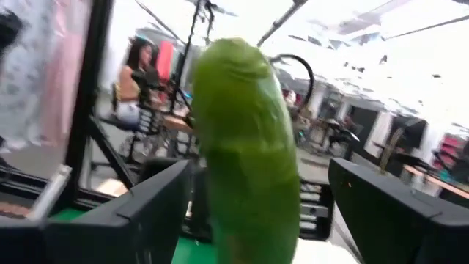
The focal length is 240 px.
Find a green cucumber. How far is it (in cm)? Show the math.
Pixel: (243, 127)
Endpoints: (206, 159), (293, 144)
Size in pixels = √((293 - 206)² + (159 - 144)²) = 88 px
True size ≈ 3.5 cm
Distance from the camera = focal length × true size / size in pixels = 240 × 3.5 / 88 = 9.5 cm
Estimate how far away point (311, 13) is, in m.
4.80
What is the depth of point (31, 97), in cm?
277.3
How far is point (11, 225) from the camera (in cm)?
3.5
